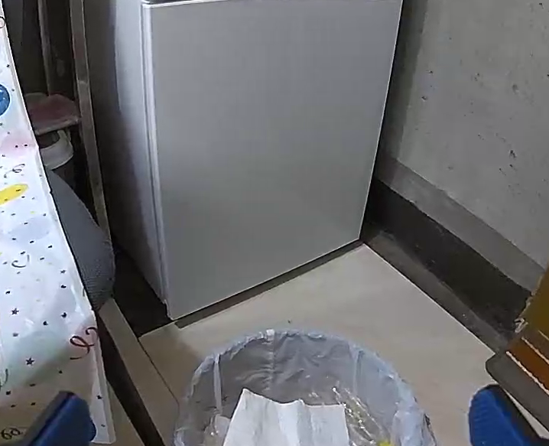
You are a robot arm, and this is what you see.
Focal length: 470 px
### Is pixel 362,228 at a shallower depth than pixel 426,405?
no

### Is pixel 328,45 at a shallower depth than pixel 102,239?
no

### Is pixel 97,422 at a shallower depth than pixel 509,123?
yes

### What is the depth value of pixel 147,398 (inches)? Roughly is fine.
30 inches

